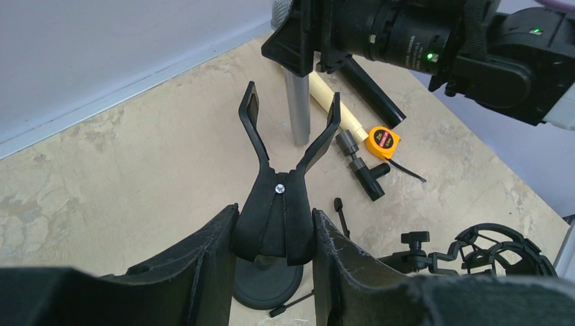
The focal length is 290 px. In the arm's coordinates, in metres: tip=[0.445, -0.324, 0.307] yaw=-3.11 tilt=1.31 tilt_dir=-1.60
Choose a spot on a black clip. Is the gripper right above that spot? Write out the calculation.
Black clip: at (274, 230)
Where the gripper would land: (276, 213)
Gap right in the image ≈ -0.004 m
Gap up in the image ≈ -0.015 m
Image right, in the arm's axes = (cos(yaw), sin(yaw)) = (cos(-3.11), sin(-3.11)) = (-1.000, -0.032)
Image up, in the arm's axes = (-sin(yaw), cos(yaw)) = (0.032, -1.000)
Move = gap right · image right + gap up · image up = -0.004 · (-1.000, -0.032) + (-0.015) · (0.032, -1.000) = (0.004, 0.015) m
Goal = tip + move = (0.445, -0.324) + (0.004, 0.015) = (0.449, -0.309) m
Distance to move = √(0.004² + 0.015²) = 0.016 m
Lined up (within 0.02 m)? 0.016 < 0.02, so yes
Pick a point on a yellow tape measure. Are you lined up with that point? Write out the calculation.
Yellow tape measure: at (382, 142)
Where the gripper would land: (276, 213)
Gap right in the image ≈ 0.238 m
Gap up in the image ≈ 0.230 m
Image right, in the arm's axes = (cos(yaw), sin(yaw)) = (cos(-3.11), sin(-3.11)) = (-1.000, -0.032)
Image up, in the arm's axes = (-sin(yaw), cos(yaw)) = (0.032, -1.000)
Move = gap right · image right + gap up · image up = 0.238 · (-1.000, -0.032) + 0.230 · (0.032, -1.000) = (-0.231, -0.238) m
Goal = tip + move = (0.445, -0.324) + (-0.231, -0.238) = (0.214, -0.562) m
Distance to move = √((-0.231)² + (-0.238)²) = 0.332 m
Lined up (within 0.02 m)? 0.332 ≥ 0.02, so no
